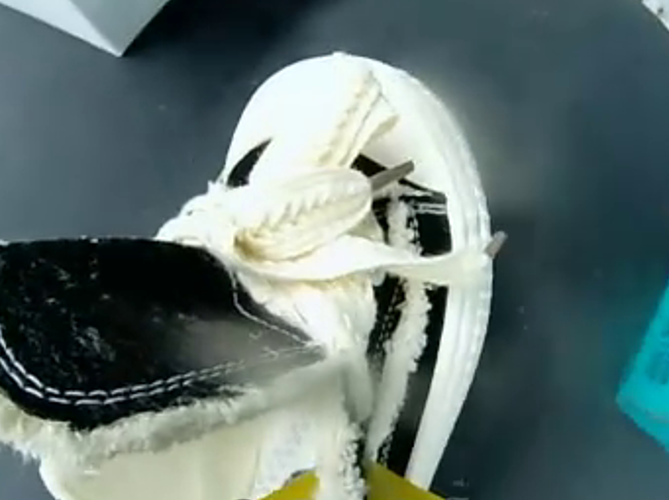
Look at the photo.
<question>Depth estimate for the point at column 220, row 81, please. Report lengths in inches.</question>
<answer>Maybe 8.3 inches.</answer>
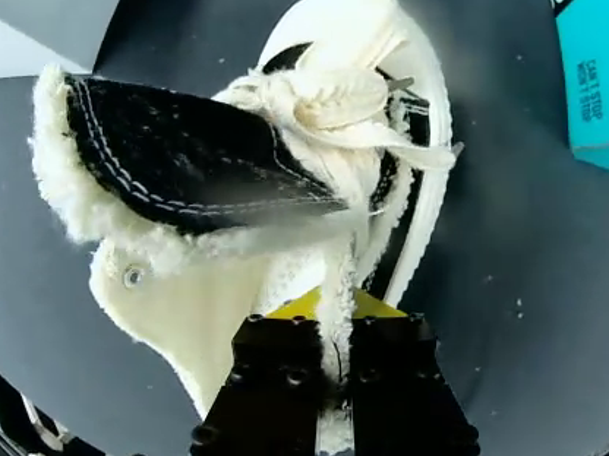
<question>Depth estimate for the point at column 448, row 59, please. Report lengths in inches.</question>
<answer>Maybe 6.5 inches.</answer>
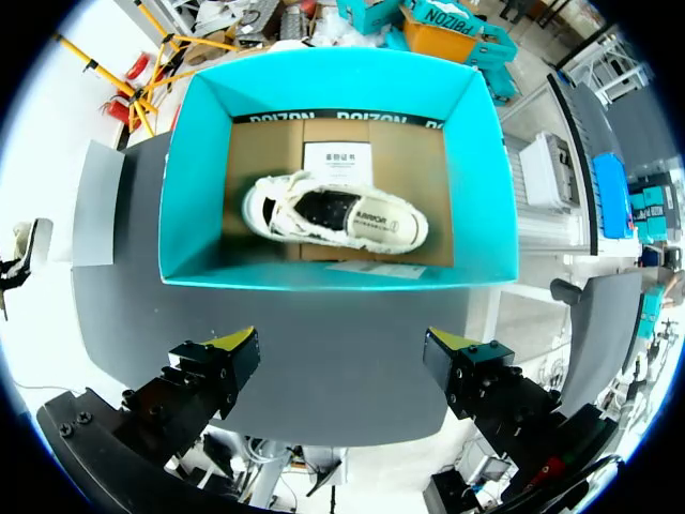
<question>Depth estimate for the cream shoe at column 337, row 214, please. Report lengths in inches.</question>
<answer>Maybe 10.6 inches.</answer>
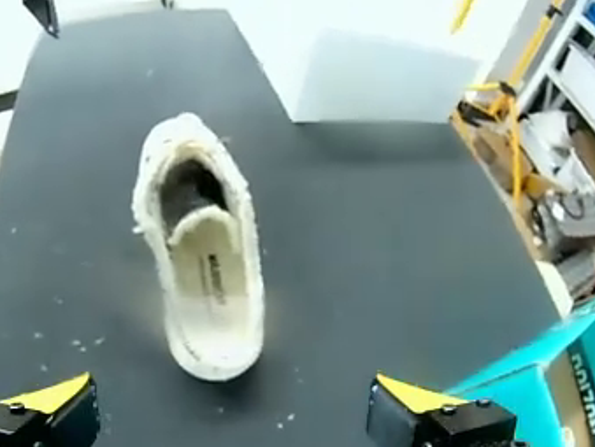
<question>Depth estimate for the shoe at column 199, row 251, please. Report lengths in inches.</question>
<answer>Maybe 12.2 inches.</answer>
